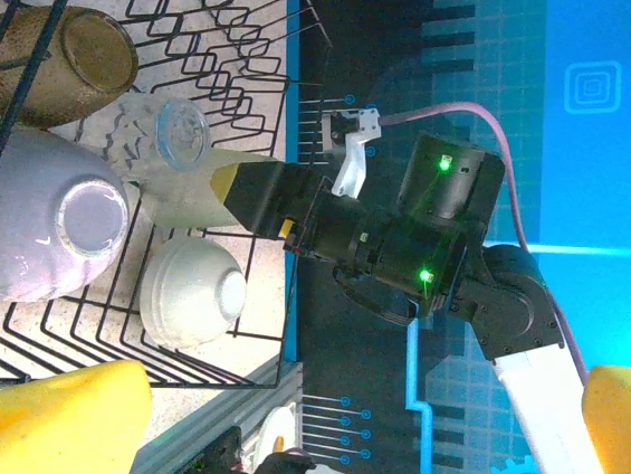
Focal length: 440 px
(1) In a 180-degree rotated copy of this photo, is the gripper to the left of the brown cup?
Options: no | yes
Solution: yes
(2) Is more or less of the brown cup found on the photo's left half than on its right half?
Options: less | more
Solution: more
